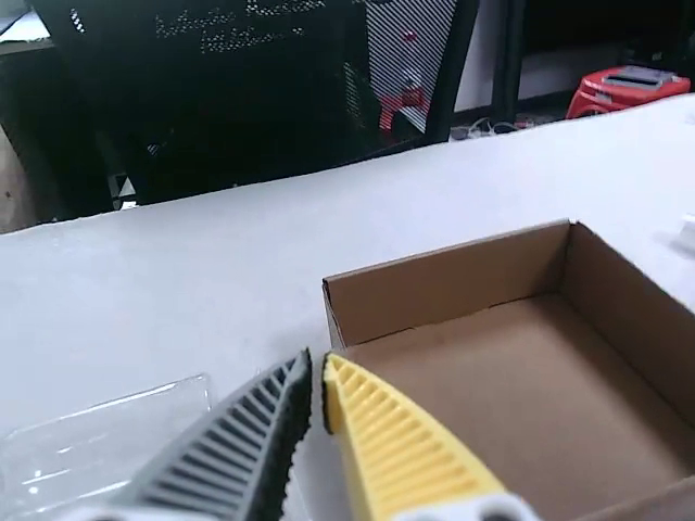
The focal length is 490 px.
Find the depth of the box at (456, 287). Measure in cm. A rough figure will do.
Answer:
32
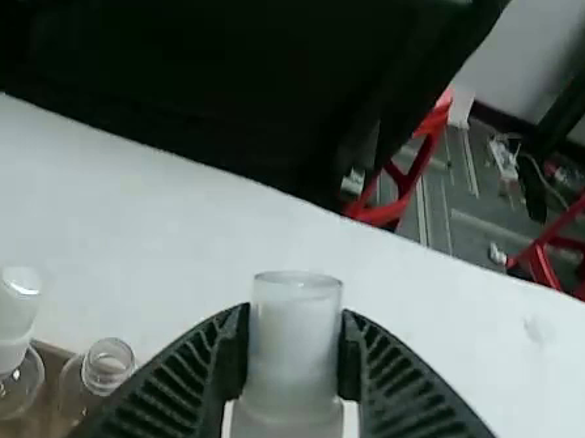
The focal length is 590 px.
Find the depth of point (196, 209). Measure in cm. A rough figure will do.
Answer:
53
